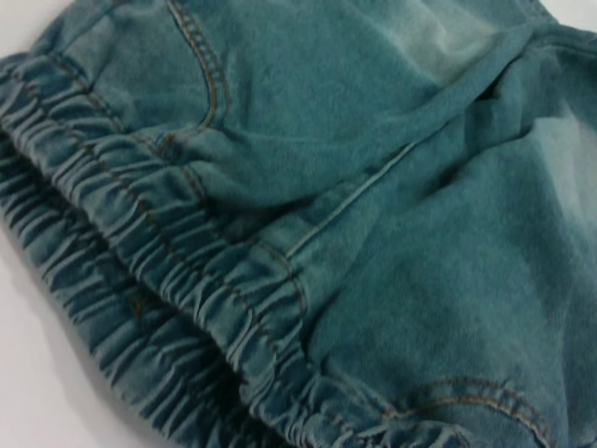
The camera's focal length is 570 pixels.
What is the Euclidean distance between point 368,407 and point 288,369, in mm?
about 36 millimetres
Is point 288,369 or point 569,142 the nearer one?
point 288,369
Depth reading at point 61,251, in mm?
about 206 millimetres
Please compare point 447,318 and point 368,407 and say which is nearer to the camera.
point 368,407
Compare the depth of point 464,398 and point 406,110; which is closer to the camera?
point 464,398
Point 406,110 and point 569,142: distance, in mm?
about 125 millimetres
